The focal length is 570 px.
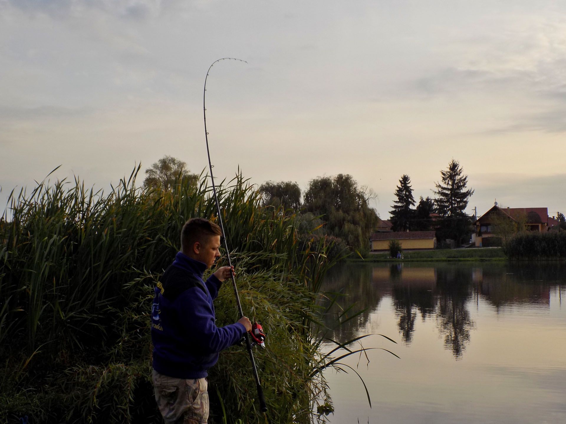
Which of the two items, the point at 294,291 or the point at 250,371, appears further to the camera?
the point at 294,291

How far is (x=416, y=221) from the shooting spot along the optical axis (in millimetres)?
73188

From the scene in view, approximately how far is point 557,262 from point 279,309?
3568 cm

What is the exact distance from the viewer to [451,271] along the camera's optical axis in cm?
2955

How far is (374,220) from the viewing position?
130ft

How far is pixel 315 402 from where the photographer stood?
5375mm

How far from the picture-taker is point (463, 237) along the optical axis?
226ft

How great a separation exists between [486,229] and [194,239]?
7937 centimetres

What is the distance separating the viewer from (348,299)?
14922 mm

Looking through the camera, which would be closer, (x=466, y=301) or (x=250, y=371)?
(x=250, y=371)

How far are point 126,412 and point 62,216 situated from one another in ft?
5.75

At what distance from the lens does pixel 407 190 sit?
245ft

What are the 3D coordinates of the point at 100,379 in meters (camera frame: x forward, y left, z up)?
(3.67, 1.17, -1.08)

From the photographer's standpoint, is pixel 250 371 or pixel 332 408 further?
pixel 332 408

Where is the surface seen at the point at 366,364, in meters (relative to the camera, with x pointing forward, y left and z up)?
(8.33, -1.22, -2.23)

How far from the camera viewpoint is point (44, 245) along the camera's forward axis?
427cm

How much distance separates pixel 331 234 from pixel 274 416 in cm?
3171

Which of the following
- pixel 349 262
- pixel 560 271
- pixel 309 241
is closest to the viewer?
pixel 309 241

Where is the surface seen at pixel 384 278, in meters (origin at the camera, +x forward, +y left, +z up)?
(25.17, -4.47, -2.93)

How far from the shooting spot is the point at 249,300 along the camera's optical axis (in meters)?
4.04

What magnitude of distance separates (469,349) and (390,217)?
68.0 m

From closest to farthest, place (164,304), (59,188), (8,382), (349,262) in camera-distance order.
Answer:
1. (164,304)
2. (8,382)
3. (59,188)
4. (349,262)

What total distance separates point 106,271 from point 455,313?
1063cm
